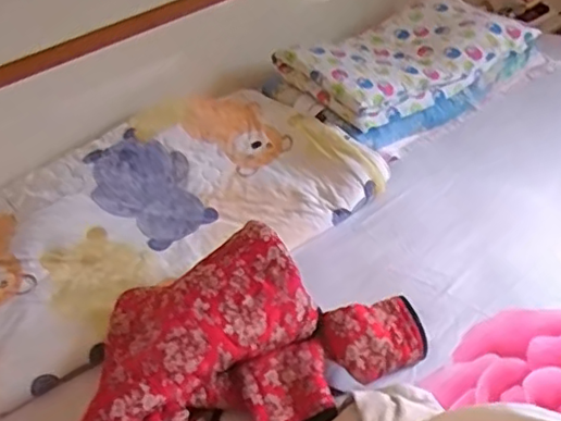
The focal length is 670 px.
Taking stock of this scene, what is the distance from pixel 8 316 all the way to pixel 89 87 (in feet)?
1.843

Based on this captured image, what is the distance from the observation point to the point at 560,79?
1.648 metres

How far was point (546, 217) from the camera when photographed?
4.127ft

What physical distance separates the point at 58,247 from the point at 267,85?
63.1 cm

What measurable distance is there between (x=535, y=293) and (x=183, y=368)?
0.595 m

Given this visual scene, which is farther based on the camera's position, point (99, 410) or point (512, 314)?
point (512, 314)

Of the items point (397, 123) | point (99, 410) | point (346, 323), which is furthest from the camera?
point (397, 123)

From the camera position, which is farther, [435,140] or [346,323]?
[435,140]

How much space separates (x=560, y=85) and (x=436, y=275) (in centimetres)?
75.2

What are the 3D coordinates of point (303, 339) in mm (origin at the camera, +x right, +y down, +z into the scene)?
(36, 196, 1017)

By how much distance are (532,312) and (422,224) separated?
0.282 m

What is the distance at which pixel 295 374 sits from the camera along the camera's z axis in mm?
979

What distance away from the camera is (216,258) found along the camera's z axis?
107.2 cm

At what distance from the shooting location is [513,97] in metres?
1.610

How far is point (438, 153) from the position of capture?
1.451 m

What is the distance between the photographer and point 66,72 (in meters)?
1.399

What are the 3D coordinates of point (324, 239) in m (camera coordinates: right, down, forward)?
(0.083, 0.055, 1.255)

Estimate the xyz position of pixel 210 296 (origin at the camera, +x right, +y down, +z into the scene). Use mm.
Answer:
(-105, 129, 1009)

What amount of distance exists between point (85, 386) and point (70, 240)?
30.5cm

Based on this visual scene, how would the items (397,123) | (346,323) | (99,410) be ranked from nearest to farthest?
1. (99,410)
2. (346,323)
3. (397,123)

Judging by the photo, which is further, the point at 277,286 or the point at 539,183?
the point at 539,183

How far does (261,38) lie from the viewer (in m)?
1.767

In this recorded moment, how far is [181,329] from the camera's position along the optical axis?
95.5 cm
